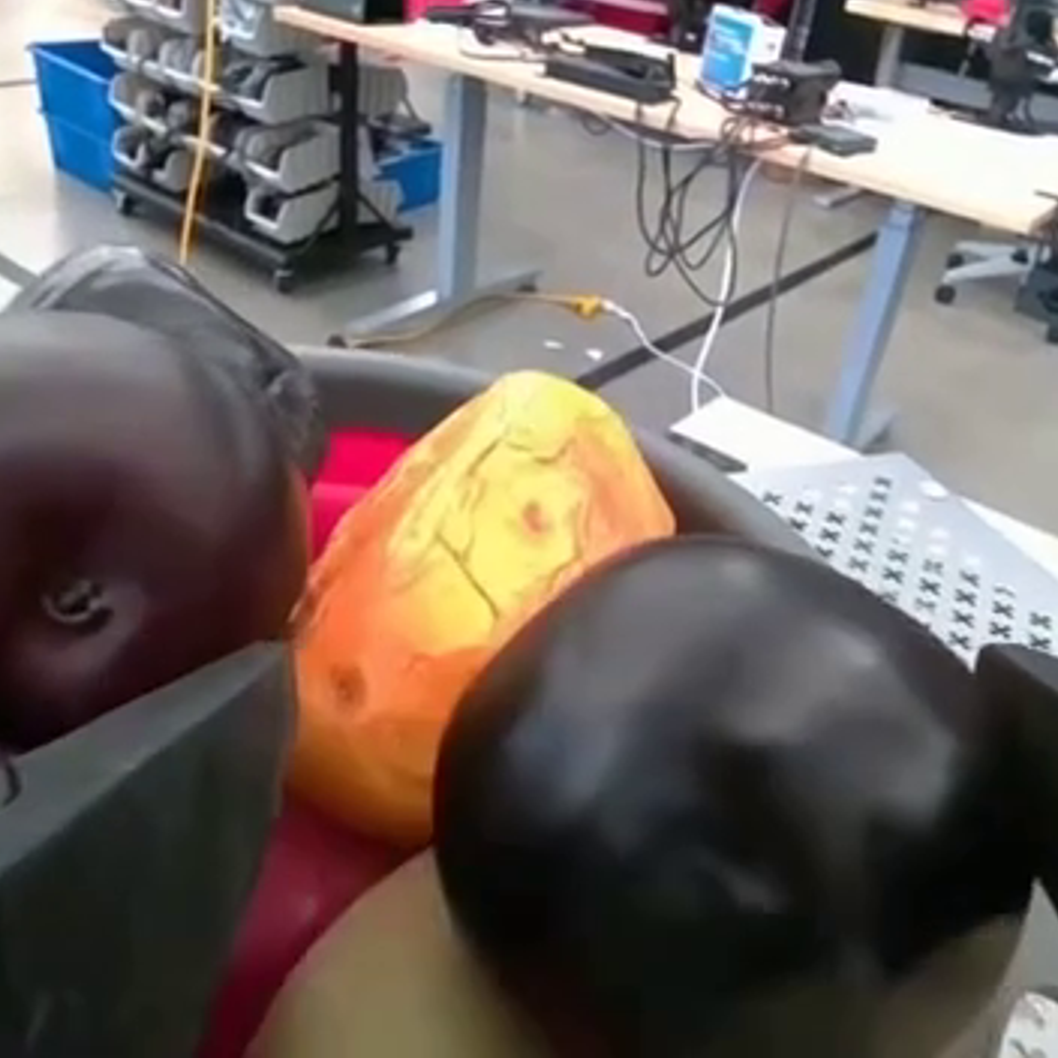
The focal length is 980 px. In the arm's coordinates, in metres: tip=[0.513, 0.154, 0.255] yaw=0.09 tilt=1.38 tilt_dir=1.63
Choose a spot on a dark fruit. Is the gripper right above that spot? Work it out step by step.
Dark fruit: at (713, 773)
Where the gripper would land: (645, 696)
Error right in the picture ≈ 0.002 m
Error up in the picture ≈ -0.022 m
Picture right, in the arm's axes = (cos(yaw), sin(yaw)) = (cos(0.09), sin(0.09)) = (0.996, 0.090)
Picture up, in the arm's axes = (-sin(yaw), cos(yaw)) = (-0.090, 0.996)
Move = error right × picture right + error up × picture up = 0.002 × (0.996, 0.090) + (-0.022) × (-0.090, 0.996) = (0.004, -0.022) m
New position = tip + move = (0.513, 0.154) + (0.004, -0.022) = (0.517, 0.132) m
Length of the move = √(0.004² + (-0.022)²) = 0.022 m
Lined up (within 0.02 m)? 0.022 ≥ 0.02, so no
